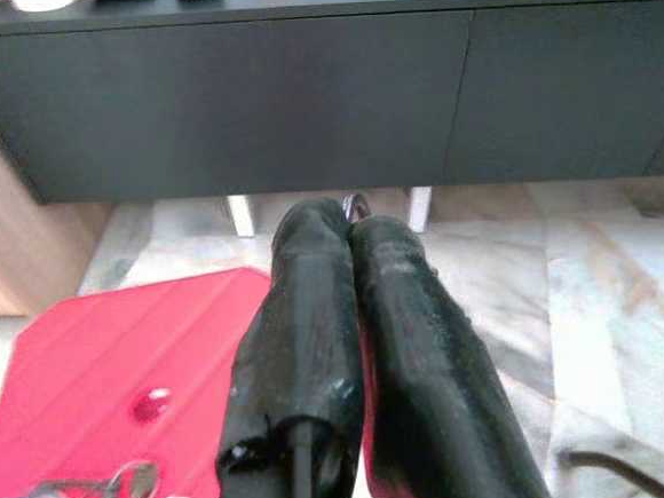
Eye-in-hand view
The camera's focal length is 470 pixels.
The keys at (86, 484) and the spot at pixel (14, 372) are 5.5 inches apart.
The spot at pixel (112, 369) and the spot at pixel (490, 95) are 25.9 inches apart.
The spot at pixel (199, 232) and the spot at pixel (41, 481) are 32.7 inches apart.
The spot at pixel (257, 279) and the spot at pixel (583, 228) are 36.1 inches apart.
